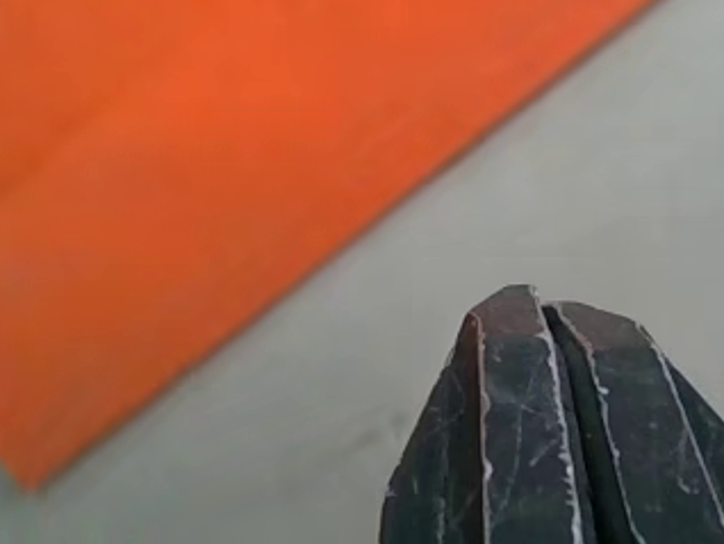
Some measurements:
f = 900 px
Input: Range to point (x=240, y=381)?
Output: about 4.5 inches
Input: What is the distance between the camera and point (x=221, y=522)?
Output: about 4.2 inches
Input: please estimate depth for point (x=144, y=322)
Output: about 4.6 inches
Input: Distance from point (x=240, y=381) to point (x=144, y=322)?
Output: about 0.6 inches
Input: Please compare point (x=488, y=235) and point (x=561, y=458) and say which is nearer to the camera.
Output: point (x=561, y=458)
